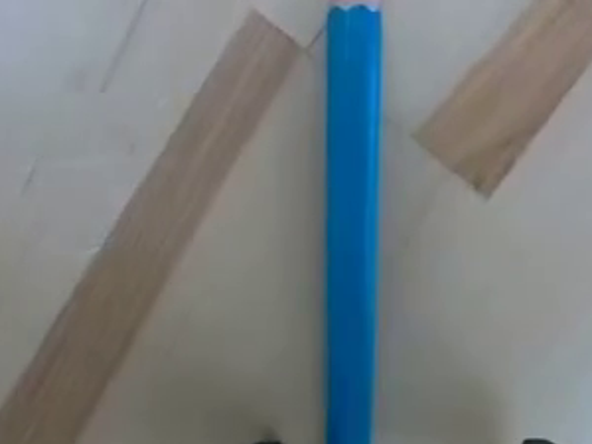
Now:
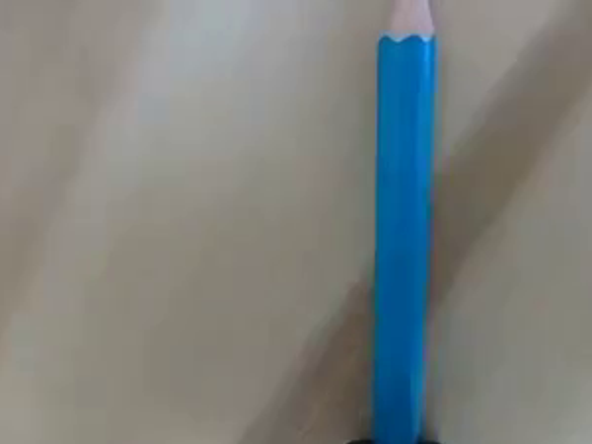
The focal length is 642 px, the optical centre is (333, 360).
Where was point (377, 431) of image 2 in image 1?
moved
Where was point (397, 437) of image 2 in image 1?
moved
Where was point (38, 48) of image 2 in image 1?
out of view
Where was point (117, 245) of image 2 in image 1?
out of view
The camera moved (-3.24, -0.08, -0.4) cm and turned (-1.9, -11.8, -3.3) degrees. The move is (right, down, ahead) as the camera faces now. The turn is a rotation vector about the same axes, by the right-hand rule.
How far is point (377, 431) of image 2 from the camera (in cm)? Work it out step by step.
Match in image 1: it moved, so can't triangulate
Estimated depth ≈ 10.2 cm
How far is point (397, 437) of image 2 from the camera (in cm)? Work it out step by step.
Match in image 1: it moved, so can't triangulate
Estimated depth ≈ 10.1 cm
